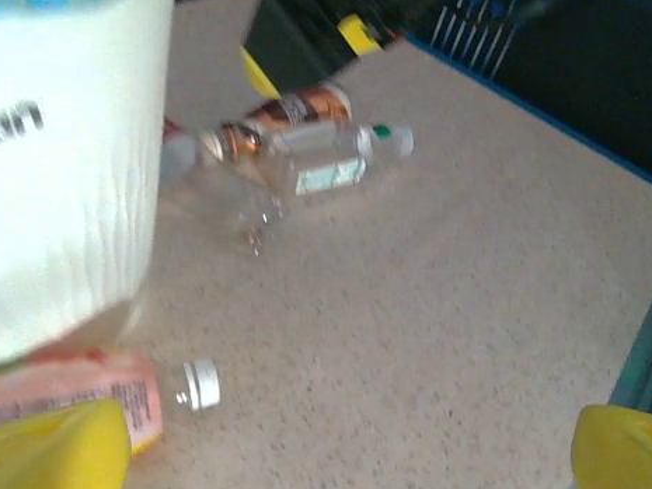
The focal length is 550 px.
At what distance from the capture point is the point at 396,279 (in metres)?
0.497

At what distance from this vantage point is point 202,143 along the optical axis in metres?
0.526

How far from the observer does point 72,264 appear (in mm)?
290

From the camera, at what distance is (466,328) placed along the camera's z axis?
0.476 metres

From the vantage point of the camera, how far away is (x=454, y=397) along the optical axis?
42.7cm

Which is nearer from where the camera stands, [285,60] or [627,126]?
[285,60]

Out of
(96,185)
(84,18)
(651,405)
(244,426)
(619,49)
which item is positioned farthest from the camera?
(619,49)

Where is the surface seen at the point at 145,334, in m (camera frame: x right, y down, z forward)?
(-0.135, 0.067, 0.411)

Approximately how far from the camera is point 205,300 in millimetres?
441

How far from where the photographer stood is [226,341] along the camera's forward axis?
16.56 inches

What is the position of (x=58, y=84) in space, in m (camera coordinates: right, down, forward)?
(-0.101, -0.060, 0.205)

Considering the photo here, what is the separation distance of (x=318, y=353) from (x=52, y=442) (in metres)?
0.360

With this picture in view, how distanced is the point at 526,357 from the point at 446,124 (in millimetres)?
337

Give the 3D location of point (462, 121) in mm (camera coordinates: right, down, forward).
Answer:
(177, -161, 703)

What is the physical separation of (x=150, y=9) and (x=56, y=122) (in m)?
0.059

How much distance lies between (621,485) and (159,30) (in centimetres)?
23.0

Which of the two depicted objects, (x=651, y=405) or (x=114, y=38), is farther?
(x=651, y=405)

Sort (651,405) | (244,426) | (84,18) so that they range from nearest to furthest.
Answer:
(84,18) → (244,426) → (651,405)

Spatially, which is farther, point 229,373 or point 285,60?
point 229,373

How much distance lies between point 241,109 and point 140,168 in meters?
0.352

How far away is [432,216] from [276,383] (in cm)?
25.3

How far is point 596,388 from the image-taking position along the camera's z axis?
460 mm

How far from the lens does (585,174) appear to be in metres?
0.679
